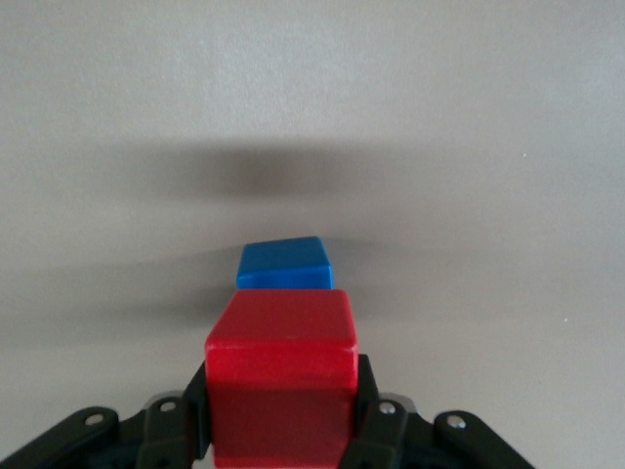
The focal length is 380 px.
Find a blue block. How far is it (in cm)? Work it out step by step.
Location: (296, 263)
Endpoints: (240, 262), (329, 262)
Apparent span = 329 - 240 = 89 px
Physical span ≈ 5.0 cm
Distance from the camera = focal length × physical span / apparent span = 380 × 5.0 / 89 = 21.3 cm
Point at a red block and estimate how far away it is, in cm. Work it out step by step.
Location: (283, 346)
Endpoints: (207, 379), (356, 379)
Apparent span = 356 - 207 = 149 px
Physical span ≈ 5.0 cm
Distance from the camera = focal length × physical span / apparent span = 380 × 5.0 / 149 = 12.8 cm
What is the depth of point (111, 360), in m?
0.251
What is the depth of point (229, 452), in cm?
13.0
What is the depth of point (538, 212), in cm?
25.2
